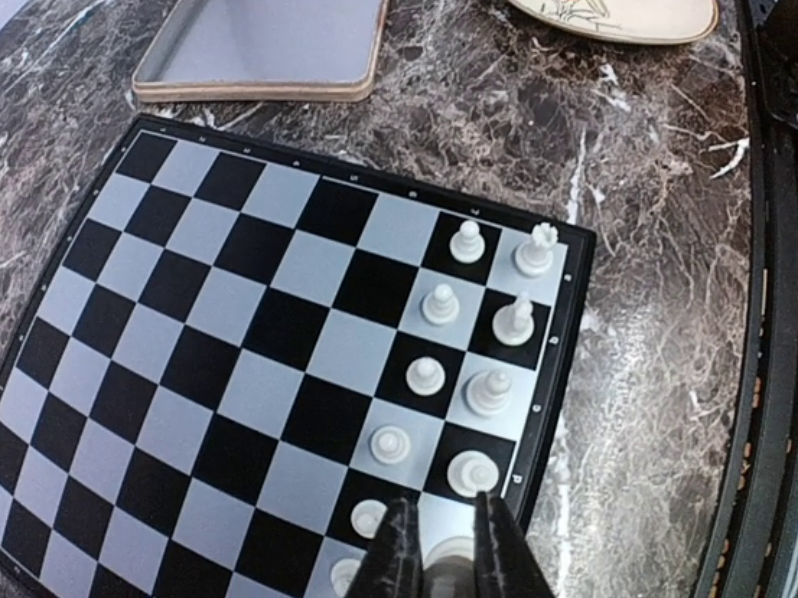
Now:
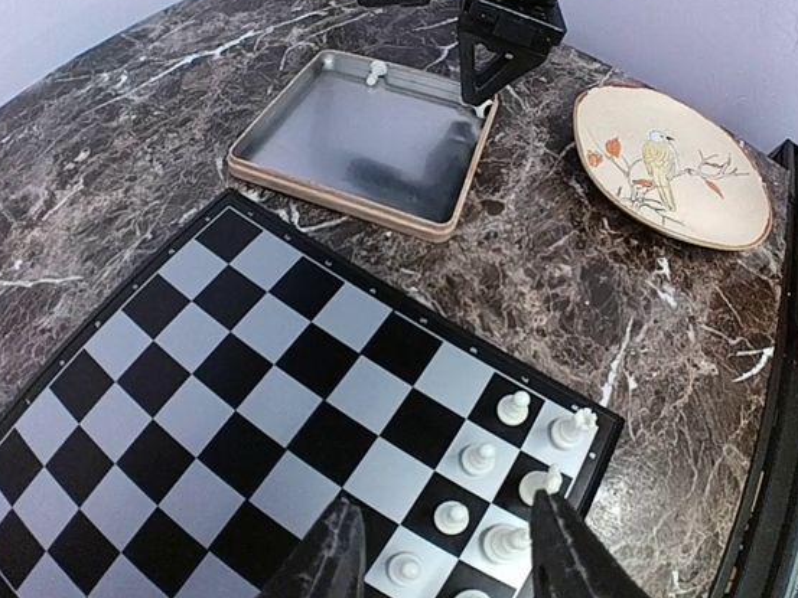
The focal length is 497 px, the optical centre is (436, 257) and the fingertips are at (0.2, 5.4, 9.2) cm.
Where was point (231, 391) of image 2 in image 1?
[176, 306]
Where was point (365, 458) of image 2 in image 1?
[322, 335]
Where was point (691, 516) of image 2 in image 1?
[697, 327]
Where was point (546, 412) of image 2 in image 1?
[506, 241]
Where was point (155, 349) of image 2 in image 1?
[98, 290]
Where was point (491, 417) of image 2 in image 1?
[446, 259]
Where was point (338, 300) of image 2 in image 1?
[263, 183]
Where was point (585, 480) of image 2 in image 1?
[565, 307]
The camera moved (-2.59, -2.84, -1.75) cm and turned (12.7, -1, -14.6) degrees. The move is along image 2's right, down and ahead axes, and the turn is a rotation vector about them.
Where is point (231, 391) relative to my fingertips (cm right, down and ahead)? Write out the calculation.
Same point in image 1: (176, 306)
Lens distortion: too large to triangulate
Depth by eye ≈ 22.8 cm
Right of the camera ≈ -10.3 cm
Down from the camera ≈ 6.7 cm
Offset = (right, down, depth) - fingertips = (-10.3, 6.7, 22.8) - (0.2, 5.4, 9.2) = (-10.5, 1.3, 13.6) cm
Between the fingers? no
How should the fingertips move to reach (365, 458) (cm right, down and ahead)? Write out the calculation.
Same point in image 1: (322, 335)
Lens distortion: small
Without the rotation = (322, 335) rotated by (-12.7, 1, 14.6) degrees = (294, 419)
Shift in x = 294 - 365 = -71 px
Pixels from centre = 294 - 436 = -142 px
Depth = (focal length · move right - pixels from centre · move ahead) / shift = (497 · (-2.59) - (-142) · (-1.75)) / (-71) = (-1287.23 - 248.5) / (-71) = -1535.73 / (-71) = 21.6 cm
Right of the camera ≈ -3.3 cm
Down from the camera ≈ 9.4 cm
Offset = (right, down, depth) - fingertips = (-3.3, 9.4, 21.6) - (0.2, 5.4, 9.2) = (-3.5, 4.0, 12.4) cm
Between the fingers? no
